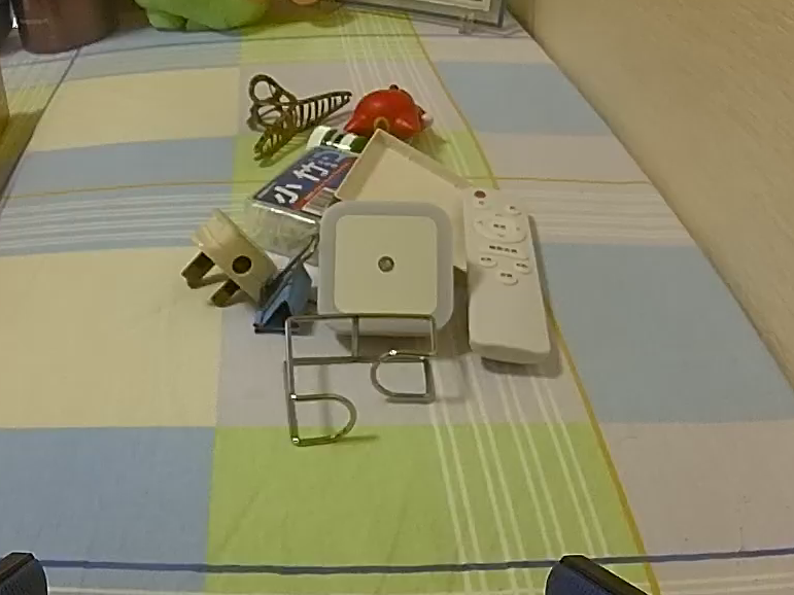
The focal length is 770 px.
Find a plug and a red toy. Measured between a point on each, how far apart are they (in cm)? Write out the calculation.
Plug: pixel (226, 268), depth ≈ 38.2 cm
Red toy: pixel (389, 110), depth ≈ 49.5 cm
Offset across the image ≈ 15.9 cm
Depth offset = 49.5 - 38.2 = 11.3 cm
Total distance = sqrt(offset across the image^2 + depth offset^2) = sqrt(15.9^2 + 11.3^2) = 19.5 cm
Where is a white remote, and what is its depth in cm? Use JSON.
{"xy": [505, 271], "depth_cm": 38.6}
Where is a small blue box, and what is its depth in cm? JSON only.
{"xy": [306, 184], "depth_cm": 43.8}
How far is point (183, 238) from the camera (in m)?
0.459
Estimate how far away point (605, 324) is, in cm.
38.5
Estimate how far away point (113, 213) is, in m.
0.487
